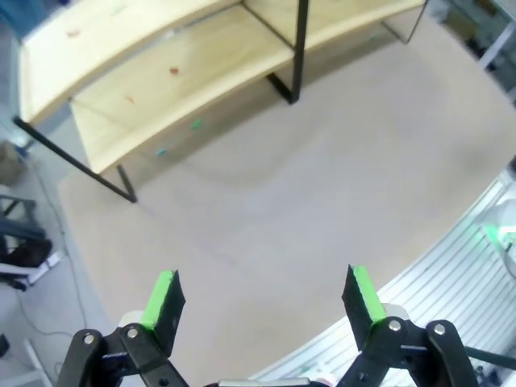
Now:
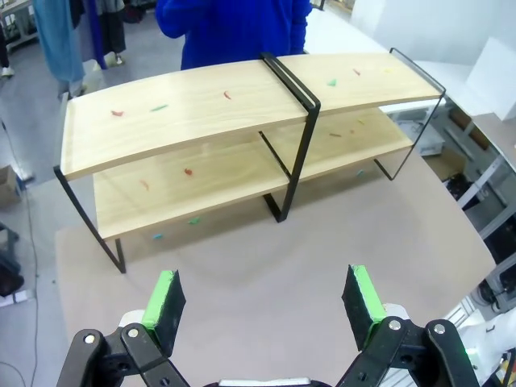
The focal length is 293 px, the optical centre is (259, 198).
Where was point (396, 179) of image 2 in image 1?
[411, 42]
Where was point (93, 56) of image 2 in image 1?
[57, 2]
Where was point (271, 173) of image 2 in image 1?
[270, 49]
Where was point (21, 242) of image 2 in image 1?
[39, 207]
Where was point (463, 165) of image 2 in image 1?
[473, 32]
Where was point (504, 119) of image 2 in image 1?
out of view
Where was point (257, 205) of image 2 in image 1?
[263, 88]
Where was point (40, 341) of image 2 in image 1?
[83, 296]
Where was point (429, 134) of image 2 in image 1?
[432, 0]
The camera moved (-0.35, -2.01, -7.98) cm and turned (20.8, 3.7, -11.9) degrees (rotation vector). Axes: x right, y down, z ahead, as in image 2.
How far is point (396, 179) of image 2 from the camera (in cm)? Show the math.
Same point in image 1: (411, 42)
Lens distortion: too large to triangulate
Estimated depth ≈ 87.2 cm
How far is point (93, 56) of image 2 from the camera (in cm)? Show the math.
Same point in image 1: (57, 2)
Lens distortion: too large to triangulate
Estimated depth ≈ 221.3 cm
